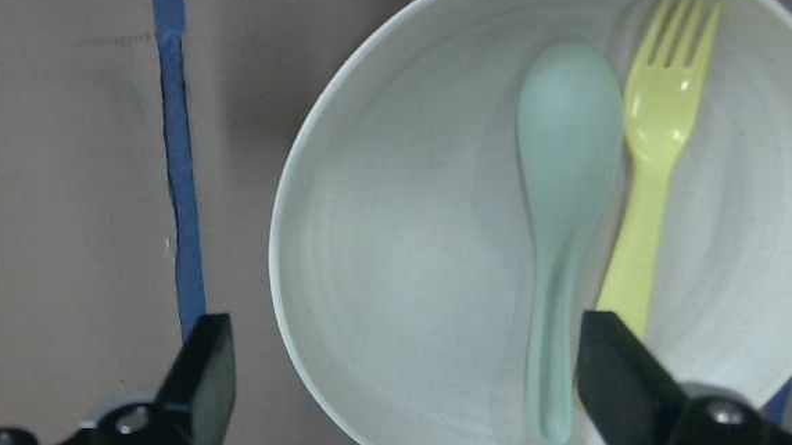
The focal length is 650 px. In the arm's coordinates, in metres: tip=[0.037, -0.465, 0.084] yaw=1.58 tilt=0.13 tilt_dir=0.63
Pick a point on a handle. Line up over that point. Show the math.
Handle: at (627, 287)
Where the gripper would land: (379, 218)
Offset right in the image ≈ 0.089 m
Offset up in the image ≈ -0.026 m
Image right, in the arm's axes = (cos(yaw), sin(yaw)) = (cos(1.58), sin(1.58)) = (-0.009, 1.000)
Image up, in the arm's axes = (-sin(yaw), cos(yaw)) = (-1.000, -0.009)
Move = offset right × image right + offset up × image up = 0.089 × (-0.009, 1.000) + (-0.026) × (-1.000, -0.009) = (0.025, 0.089) m
Goal = tip + move = (0.037, -0.465) + (0.025, 0.089) = (0.062, -0.376) m
Length of the move = √(0.025² + 0.089²) = 0.092 m
Lined up already (within 0.02 m)? 0.092 ≥ 0.02, so no
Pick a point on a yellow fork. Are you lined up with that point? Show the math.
Yellow fork: at (663, 86)
Where the gripper would land: (379, 218)
Offset right in the image ≈ 0.093 m
Offset up in the image ≈ 0.047 m
Image right, in the arm's axes = (cos(yaw), sin(yaw)) = (cos(1.58), sin(1.58)) = (-0.009, 1.000)
Image up, in the arm's axes = (-sin(yaw), cos(yaw)) = (-1.000, -0.009)
Move = offset right × image right + offset up × image up = 0.093 × (-0.009, 1.000) + 0.047 × (-1.000, -0.009) = (-0.048, 0.093) m
Goal = tip + move = (0.037, -0.465) + (-0.048, 0.093) = (-0.011, -0.372) m
Length of the move = √((-0.048)² + 0.093²) = 0.105 m
Lined up (within 0.02 m)? 0.105 ≥ 0.02, so no
